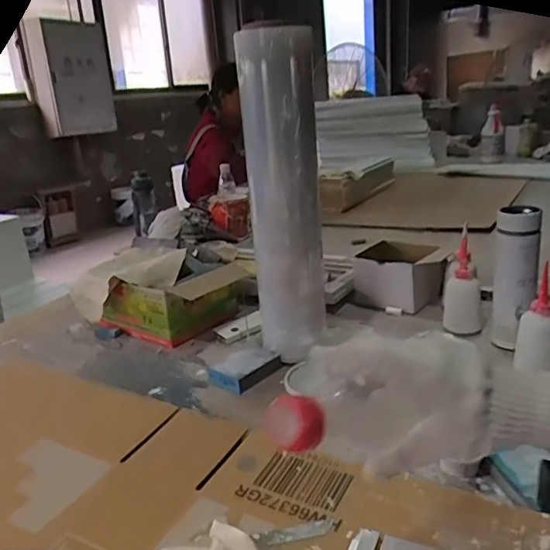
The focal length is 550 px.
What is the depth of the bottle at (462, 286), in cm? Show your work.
Edges: (464, 223), (464, 336)
Actual size ≈ 20.0 cm
Size in pixels = 336 - 223 = 113 px
Depth = focal length * actual size / size in pixels = 550 * 20.0 / 113 = 97.3 cm
